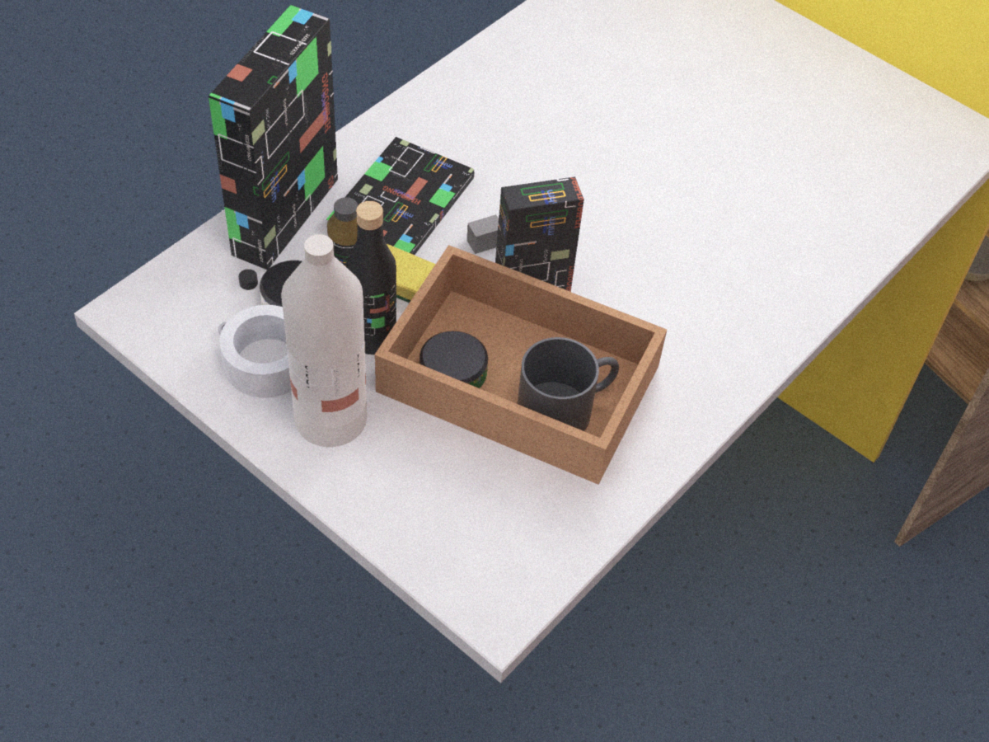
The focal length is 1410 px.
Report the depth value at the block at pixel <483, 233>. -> around 1.88 meters
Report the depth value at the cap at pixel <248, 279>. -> around 1.83 meters
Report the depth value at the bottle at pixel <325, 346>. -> around 1.54 meters
